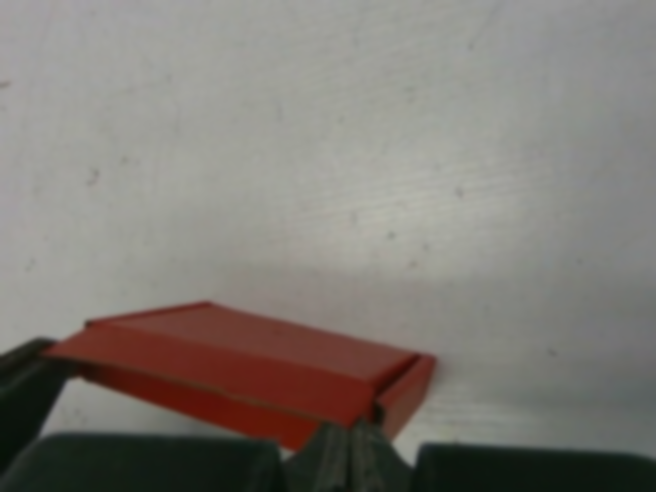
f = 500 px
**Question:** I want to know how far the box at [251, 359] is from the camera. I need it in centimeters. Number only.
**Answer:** 17.2

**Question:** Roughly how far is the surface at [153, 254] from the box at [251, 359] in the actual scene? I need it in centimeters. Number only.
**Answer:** 14.3

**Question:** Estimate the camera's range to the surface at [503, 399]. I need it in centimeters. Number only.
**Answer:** 21.2

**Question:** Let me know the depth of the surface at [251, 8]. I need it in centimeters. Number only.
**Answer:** 26.5

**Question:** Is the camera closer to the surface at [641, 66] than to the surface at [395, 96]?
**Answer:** Yes.

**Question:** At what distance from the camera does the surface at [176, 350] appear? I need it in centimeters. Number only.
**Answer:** 17.6

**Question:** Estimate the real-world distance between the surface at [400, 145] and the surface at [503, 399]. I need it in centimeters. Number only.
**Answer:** 12.3

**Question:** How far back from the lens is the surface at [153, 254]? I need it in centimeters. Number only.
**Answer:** 28.9

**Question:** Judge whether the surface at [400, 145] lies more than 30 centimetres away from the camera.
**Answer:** No.

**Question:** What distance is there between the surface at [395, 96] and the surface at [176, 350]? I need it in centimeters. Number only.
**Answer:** 14.8

